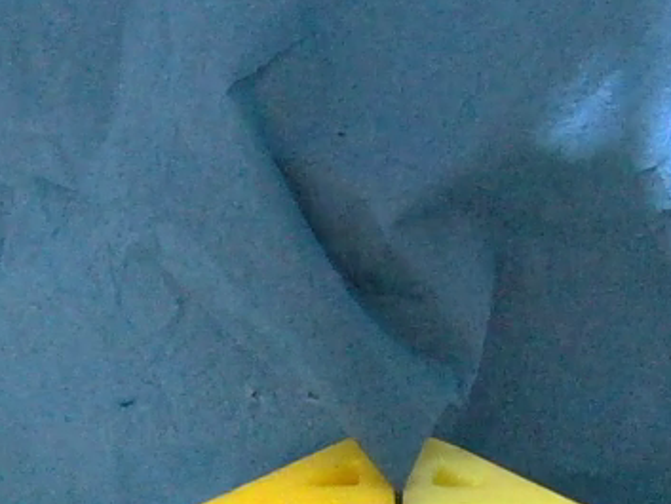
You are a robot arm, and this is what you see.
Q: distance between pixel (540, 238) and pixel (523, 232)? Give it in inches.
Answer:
0.1 in.
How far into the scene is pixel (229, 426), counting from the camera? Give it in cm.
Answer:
11.0 cm.
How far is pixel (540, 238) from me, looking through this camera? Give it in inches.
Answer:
3.8 in.
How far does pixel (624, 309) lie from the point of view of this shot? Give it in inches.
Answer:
3.8 in.
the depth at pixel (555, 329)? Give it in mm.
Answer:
100 mm.
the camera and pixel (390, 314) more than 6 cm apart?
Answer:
Yes.
